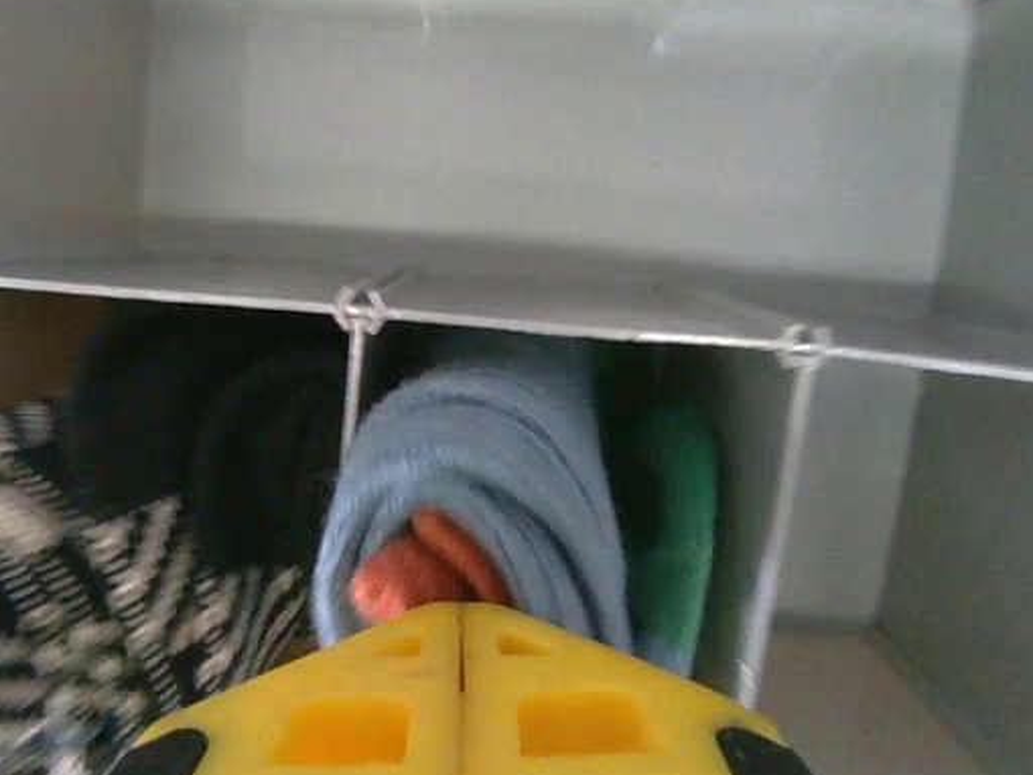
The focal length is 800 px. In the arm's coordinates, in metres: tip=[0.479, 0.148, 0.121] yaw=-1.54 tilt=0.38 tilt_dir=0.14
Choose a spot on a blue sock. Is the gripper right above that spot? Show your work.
Blue sock: at (504, 459)
Where the gripper would land: (473, 462)
Gap right in the image ~ 0.006 m
Gap up in the image ~ 0.021 m
Image right, in the arm's axes = (cos(yaw), sin(yaw)) = (cos(-1.54), sin(-1.54)) = (0.031, -1.000)
Image up, in the arm's axes = (-sin(yaw), cos(yaw)) = (1.000, 0.031)
Move = gap right * image right + gap up * image up = 0.006 * (0.031, -1.000) + 0.021 * (1.000, 0.031) = (0.021, -0.005) m
Goal = tip + move = (0.479, 0.148) + (0.021, -0.005) = (0.500, 0.143) m
Distance to move = sqrt(0.021**2 + (-0.005)**2) = 0.022 m
Lined up (within 0.02 m)? 0.022 >= 0.02, so no
